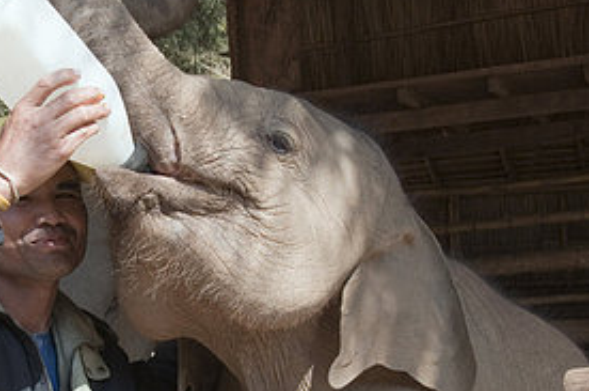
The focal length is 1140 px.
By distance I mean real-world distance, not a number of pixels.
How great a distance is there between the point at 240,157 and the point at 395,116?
17.4 feet

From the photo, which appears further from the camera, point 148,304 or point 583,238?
point 583,238

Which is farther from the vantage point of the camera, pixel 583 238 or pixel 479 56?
pixel 583 238

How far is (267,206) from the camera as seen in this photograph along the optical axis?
2174 millimetres

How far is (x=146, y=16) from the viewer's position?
8.07ft

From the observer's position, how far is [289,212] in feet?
7.20

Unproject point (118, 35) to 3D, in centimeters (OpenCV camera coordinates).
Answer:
(-32, -29, 208)

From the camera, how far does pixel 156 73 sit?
213 cm

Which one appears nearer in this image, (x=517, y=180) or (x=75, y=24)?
(x=75, y=24)

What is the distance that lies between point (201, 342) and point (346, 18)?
557 cm

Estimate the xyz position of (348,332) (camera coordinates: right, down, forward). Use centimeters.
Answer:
(11, 27, 231)

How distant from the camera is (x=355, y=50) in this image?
777 centimetres

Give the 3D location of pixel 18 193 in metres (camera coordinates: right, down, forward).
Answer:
(-0.41, 0.00, 1.68)

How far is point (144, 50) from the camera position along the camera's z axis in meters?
2.11

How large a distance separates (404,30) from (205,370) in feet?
17.7

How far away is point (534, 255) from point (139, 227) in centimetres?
603

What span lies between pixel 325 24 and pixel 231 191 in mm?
5769

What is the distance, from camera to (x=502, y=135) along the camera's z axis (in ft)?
26.0

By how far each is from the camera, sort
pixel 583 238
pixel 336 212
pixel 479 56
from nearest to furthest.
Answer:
pixel 336 212, pixel 479 56, pixel 583 238

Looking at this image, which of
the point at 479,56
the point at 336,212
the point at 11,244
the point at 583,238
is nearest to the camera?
the point at 11,244

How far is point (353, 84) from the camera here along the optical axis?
25.3ft

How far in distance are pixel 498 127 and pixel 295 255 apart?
616cm

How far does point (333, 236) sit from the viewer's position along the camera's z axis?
2.26 m
